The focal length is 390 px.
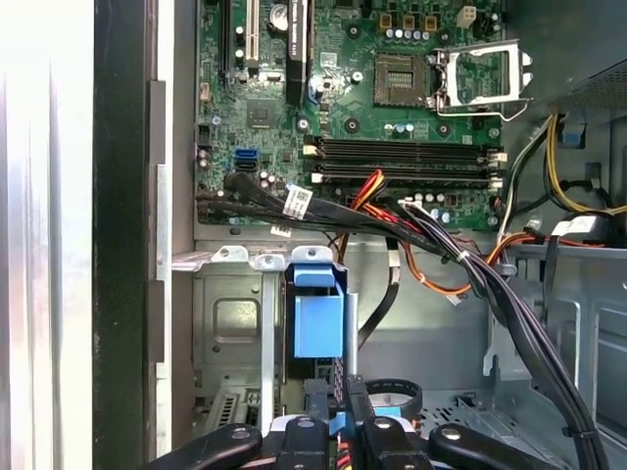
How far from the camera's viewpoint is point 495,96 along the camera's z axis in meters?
0.307

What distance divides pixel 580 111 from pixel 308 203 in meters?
0.236

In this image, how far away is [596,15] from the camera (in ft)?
0.765

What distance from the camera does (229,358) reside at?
1.024 feet

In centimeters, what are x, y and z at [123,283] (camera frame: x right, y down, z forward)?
(-6.8, 1.6, 14.1)

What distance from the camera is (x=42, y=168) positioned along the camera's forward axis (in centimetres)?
30.1

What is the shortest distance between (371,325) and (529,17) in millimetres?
262

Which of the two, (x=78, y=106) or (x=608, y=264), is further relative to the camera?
(x=78, y=106)

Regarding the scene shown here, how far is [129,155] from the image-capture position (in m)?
0.141

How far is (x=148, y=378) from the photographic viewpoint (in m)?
0.145

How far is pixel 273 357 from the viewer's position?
0.547 ft

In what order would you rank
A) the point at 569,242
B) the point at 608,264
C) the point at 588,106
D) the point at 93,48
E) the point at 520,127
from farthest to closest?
the point at 520,127, the point at 588,106, the point at 569,242, the point at 608,264, the point at 93,48

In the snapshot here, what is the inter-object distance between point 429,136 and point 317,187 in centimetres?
10.0

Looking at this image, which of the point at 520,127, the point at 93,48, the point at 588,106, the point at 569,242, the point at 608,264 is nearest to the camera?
the point at 93,48

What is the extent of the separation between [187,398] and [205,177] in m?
0.161

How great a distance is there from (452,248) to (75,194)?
0.284 meters

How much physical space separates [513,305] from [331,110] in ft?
0.623

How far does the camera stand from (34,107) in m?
0.299

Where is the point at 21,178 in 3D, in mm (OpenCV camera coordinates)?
(-226, -47, 299)

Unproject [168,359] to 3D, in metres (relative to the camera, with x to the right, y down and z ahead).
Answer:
(-0.056, 0.047, 0.151)

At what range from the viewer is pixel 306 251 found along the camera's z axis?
16.4 centimetres

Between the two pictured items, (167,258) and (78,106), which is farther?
(78,106)

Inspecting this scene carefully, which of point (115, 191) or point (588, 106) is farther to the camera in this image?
point (588, 106)
